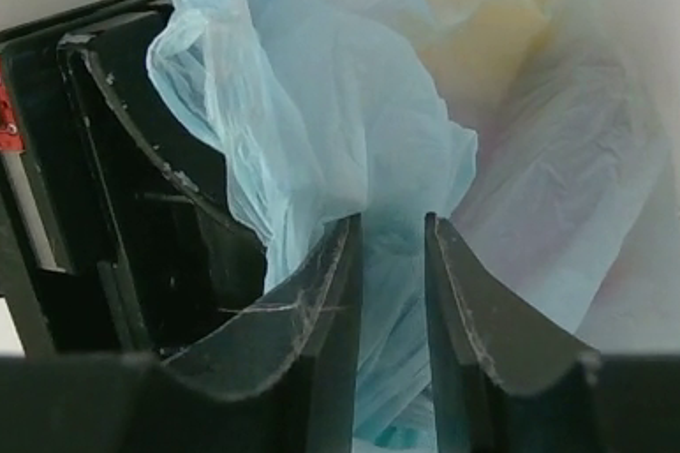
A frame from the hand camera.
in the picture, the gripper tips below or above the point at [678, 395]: above
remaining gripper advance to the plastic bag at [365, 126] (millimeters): 20
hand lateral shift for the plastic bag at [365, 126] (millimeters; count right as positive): -6
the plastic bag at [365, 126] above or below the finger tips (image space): above
